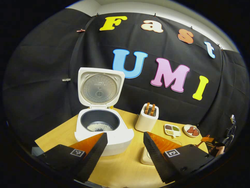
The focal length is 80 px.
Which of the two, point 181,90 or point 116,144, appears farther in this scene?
point 181,90

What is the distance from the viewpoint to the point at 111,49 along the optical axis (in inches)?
28.27

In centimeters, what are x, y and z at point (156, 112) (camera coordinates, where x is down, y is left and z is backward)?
(14.6, -21.5, -52.8)

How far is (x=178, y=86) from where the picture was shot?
668mm

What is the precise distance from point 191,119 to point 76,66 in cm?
148.2

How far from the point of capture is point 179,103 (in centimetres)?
69.4

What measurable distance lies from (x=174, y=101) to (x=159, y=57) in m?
0.497

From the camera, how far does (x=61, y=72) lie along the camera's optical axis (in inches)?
26.61

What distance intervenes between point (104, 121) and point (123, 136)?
0.255m

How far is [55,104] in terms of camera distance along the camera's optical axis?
26.51 inches

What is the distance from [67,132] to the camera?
36.8 cm

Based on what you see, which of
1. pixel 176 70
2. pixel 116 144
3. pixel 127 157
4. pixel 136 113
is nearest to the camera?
pixel 116 144

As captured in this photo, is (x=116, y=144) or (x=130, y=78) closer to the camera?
(x=116, y=144)

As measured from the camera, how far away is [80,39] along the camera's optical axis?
2.151 feet

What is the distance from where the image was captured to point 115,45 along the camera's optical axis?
27.40 inches

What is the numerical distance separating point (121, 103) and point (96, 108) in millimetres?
392

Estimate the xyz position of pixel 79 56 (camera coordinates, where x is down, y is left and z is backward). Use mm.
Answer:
(-475, 503, -746)

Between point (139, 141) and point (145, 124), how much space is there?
0.436ft

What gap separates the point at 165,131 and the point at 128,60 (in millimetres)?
772

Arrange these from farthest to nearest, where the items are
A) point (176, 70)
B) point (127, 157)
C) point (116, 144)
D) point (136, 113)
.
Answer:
point (136, 113) > point (176, 70) > point (127, 157) > point (116, 144)

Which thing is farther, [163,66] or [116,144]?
[163,66]

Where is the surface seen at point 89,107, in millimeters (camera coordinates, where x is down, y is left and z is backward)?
(92, 213, -468)

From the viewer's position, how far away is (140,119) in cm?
51.8
